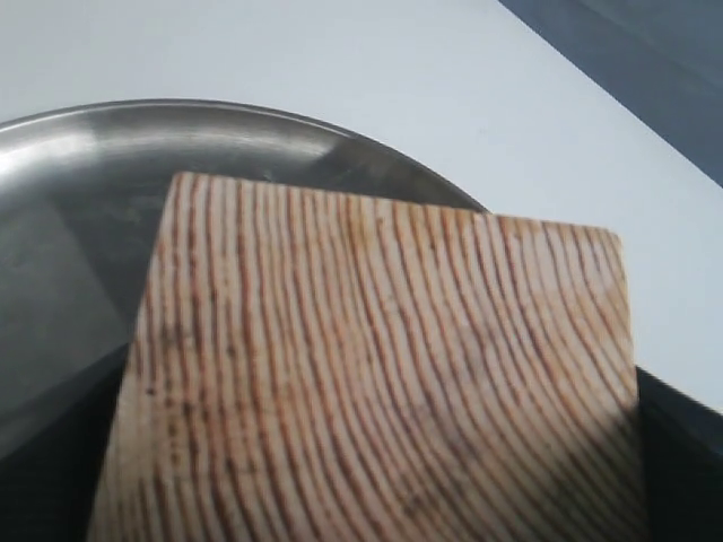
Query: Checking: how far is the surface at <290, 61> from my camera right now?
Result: 270 mm
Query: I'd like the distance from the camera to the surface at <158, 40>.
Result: 252 mm
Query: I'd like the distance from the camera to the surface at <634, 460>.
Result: 78 mm
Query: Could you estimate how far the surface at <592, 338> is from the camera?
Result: 83 mm
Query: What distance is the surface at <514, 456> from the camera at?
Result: 74 mm
